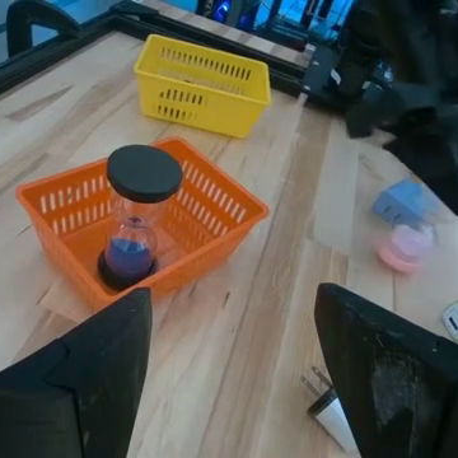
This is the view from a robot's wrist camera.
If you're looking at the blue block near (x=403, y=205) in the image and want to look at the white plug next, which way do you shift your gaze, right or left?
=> left
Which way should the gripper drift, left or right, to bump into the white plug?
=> right
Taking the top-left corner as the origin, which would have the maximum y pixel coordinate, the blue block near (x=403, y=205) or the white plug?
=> the white plug
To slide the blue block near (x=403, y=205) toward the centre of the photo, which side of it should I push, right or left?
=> right
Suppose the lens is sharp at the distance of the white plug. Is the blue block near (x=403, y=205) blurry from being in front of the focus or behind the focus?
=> behind the focus
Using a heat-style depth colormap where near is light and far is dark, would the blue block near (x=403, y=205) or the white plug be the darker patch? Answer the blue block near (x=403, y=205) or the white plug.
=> the blue block
